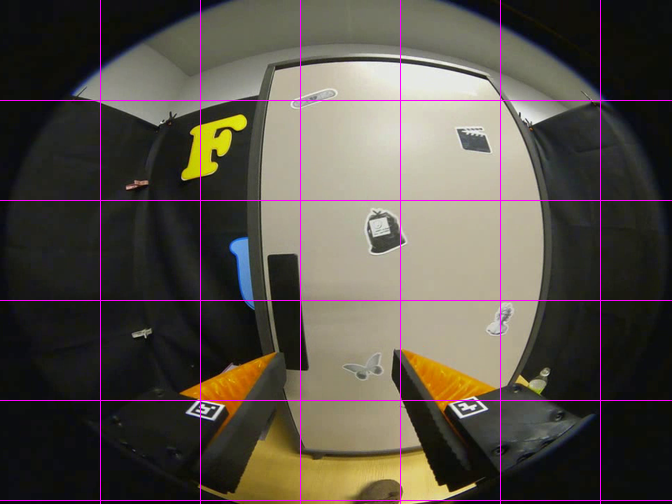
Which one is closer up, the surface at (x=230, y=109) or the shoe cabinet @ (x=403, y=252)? the shoe cabinet @ (x=403, y=252)
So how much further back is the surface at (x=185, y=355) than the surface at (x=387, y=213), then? around 16.9in
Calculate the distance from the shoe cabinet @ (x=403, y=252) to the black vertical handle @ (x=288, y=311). around 5.9in
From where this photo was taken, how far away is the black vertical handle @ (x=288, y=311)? around 9.9in
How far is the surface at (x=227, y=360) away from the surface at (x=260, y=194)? around 30.4in
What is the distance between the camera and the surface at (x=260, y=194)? around 9.9in
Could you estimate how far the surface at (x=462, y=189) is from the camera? around 8.5in
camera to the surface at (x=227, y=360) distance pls around 27.7in
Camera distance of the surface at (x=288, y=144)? around 9.5in
